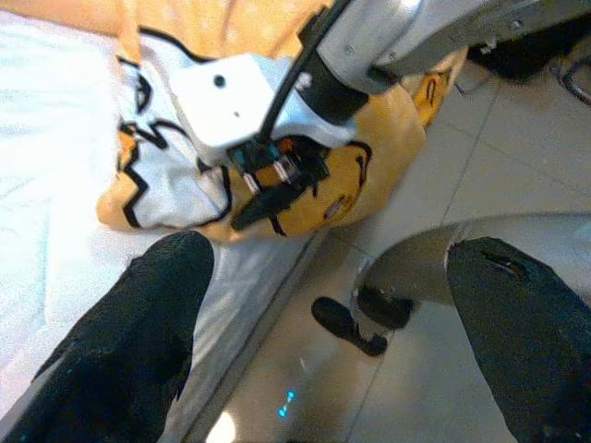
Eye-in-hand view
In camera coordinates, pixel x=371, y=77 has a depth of 0.193 m.
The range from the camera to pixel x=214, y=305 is 0.318 m.
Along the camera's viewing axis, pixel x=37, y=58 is 0.311 m out.
